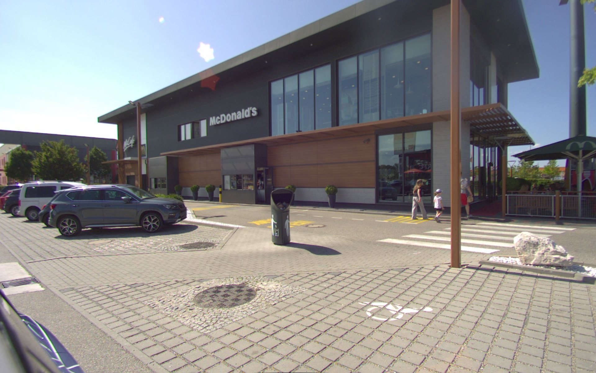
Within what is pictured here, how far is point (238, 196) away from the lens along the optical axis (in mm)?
20789

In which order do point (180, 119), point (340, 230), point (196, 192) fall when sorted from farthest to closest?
1. point (180, 119)
2. point (196, 192)
3. point (340, 230)

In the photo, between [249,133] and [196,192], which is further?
[196,192]

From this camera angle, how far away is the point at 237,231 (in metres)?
9.64

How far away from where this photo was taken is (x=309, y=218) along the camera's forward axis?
532 inches

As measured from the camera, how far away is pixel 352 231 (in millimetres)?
9729

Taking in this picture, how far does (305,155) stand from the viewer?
722 inches

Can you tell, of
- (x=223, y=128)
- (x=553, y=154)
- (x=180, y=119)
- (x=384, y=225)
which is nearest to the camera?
(x=384, y=225)

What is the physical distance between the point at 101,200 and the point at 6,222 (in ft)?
29.6

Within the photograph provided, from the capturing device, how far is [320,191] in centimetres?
1768

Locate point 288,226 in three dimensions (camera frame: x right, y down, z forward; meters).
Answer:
(-0.13, 0.96, 7.54)

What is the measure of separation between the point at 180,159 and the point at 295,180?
13.8m

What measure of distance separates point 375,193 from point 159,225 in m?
10.0

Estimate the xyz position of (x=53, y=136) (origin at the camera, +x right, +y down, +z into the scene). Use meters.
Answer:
(-51.68, -10.24, 66.85)

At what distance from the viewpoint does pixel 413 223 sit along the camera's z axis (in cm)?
1106

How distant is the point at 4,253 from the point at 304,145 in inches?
543

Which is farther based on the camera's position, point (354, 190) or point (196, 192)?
point (196, 192)

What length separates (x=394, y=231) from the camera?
9.49 meters

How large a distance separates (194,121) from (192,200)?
6.59 metres

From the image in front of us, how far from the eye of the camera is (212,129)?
80.8 feet

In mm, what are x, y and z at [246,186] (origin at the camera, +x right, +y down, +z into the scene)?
(-3403, 38, 22570)

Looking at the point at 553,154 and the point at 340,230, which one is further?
the point at 553,154

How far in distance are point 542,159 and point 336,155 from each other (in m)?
10.6
